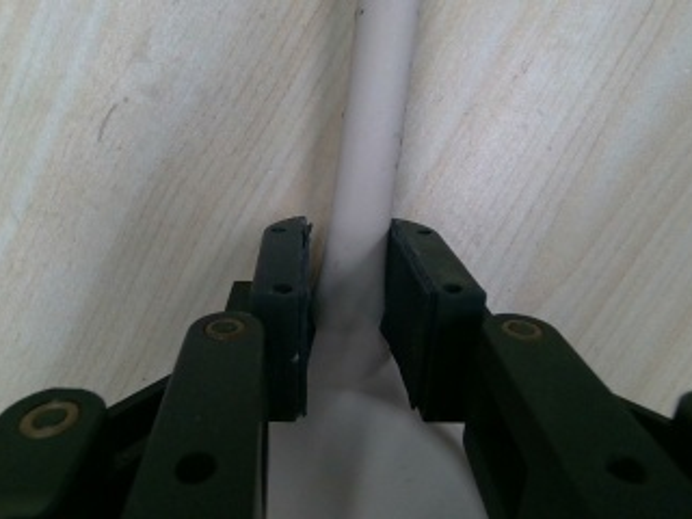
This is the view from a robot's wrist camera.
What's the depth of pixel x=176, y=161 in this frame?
4.4 inches.

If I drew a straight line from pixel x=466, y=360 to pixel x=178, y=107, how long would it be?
3.4 inches.

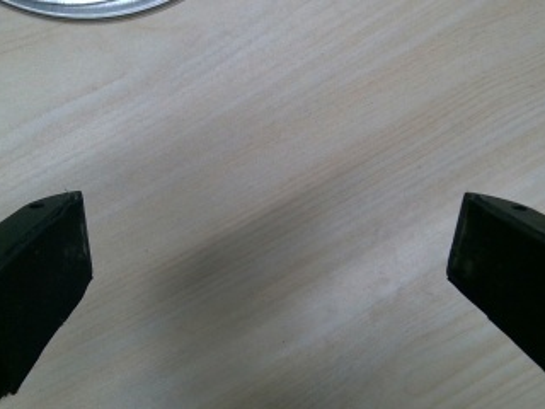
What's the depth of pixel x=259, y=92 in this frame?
5.8 inches.

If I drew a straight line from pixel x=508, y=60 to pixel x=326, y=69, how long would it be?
3.1 inches.

